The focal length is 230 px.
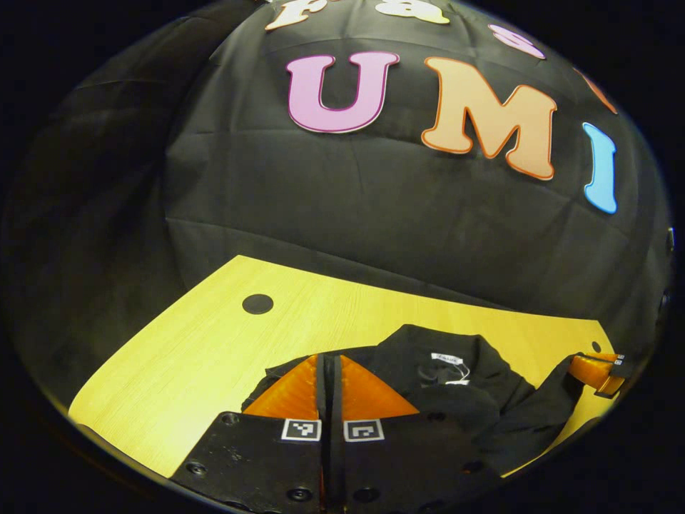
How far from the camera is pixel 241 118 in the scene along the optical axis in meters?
0.482

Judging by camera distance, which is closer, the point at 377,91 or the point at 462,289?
the point at 377,91

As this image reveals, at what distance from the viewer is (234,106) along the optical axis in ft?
1.519

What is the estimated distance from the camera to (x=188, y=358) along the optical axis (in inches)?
8.36

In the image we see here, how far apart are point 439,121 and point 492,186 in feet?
0.669

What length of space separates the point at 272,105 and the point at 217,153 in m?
0.229

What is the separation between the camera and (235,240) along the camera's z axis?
64.3 cm

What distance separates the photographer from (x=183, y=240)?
668 millimetres

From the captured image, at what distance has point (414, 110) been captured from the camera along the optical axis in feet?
1.261

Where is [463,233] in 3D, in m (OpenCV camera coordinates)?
(0.285, -0.062, 0.475)

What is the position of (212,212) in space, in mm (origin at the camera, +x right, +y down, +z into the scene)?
(-404, -161, 612)

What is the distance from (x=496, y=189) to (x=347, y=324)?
0.460 m

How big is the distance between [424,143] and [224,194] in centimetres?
56.5

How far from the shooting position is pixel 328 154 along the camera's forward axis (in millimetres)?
489

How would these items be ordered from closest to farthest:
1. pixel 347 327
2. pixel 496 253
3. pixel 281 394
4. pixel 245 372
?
pixel 281 394 < pixel 245 372 < pixel 347 327 < pixel 496 253

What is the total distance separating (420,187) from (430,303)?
0.939 ft

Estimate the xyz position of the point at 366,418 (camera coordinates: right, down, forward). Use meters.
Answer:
(0.010, 0.074, 0.068)

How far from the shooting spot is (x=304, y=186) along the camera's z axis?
535 mm

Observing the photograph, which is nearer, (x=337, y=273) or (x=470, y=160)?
(x=470, y=160)

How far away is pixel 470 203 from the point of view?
1.453 ft

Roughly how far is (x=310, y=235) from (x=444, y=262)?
0.348 meters

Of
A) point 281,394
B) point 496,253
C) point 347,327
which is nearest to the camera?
point 281,394
